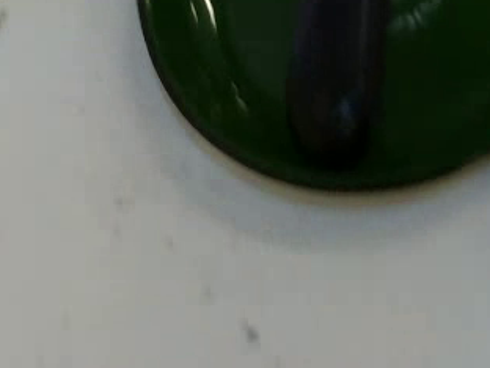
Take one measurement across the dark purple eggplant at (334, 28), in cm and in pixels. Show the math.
Physical span ≈ 3.9 cm
Opposite edges: (299, 22), (383, 37)
Span in the image = √((383 - 299)² + (37 - 22)²) = 85 px
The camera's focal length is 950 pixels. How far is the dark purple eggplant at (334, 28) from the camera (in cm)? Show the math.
Depth = focal length · physical span / span in the image = 950 · 3.9 / 85 = 43.6 cm
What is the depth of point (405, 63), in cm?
45.0
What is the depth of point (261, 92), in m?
0.467
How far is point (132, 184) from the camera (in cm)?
48.2
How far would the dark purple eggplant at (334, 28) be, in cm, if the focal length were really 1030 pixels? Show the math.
Depth = focal length · physical span / span in the image = 1030 · 3.9 / 85 = 47.3 cm
